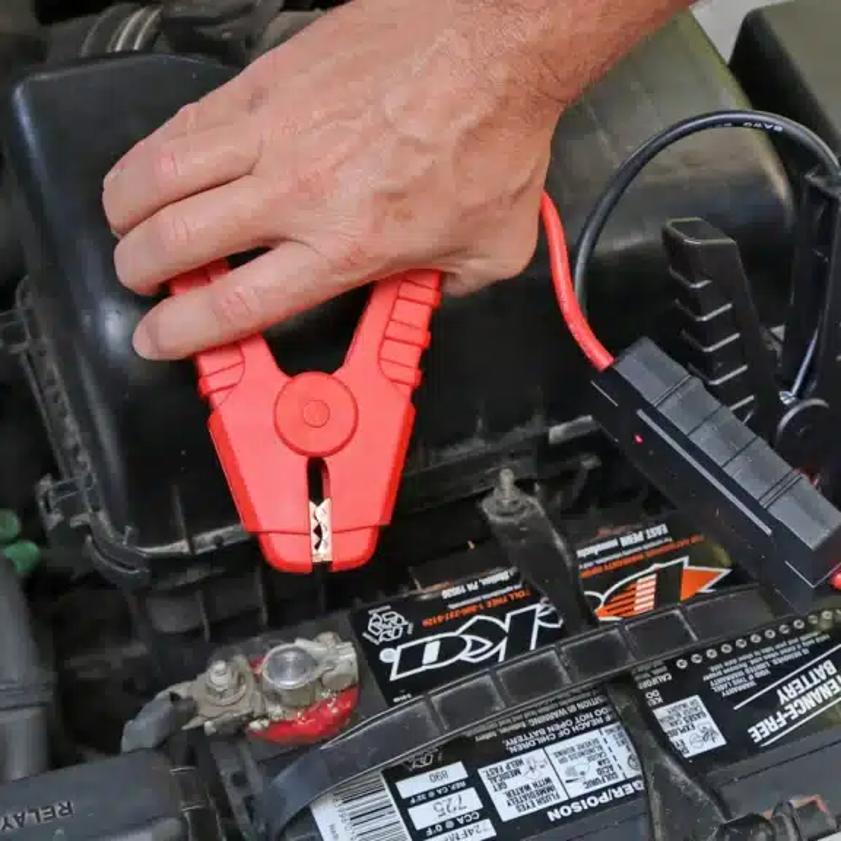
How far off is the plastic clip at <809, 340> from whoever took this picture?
669 mm.
